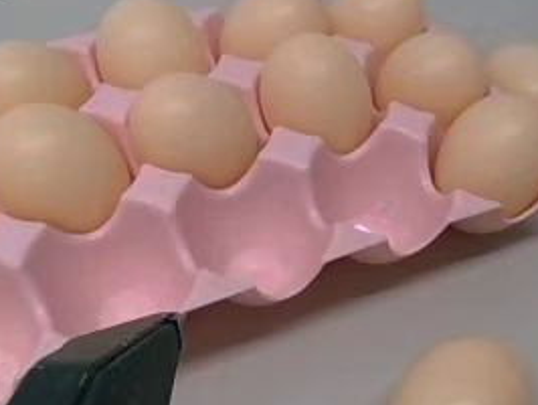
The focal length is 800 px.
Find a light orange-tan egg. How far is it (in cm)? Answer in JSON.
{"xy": [57, 175], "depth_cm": 23.5}
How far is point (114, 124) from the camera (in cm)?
25.5
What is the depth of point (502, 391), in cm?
21.4
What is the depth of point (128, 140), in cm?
25.2
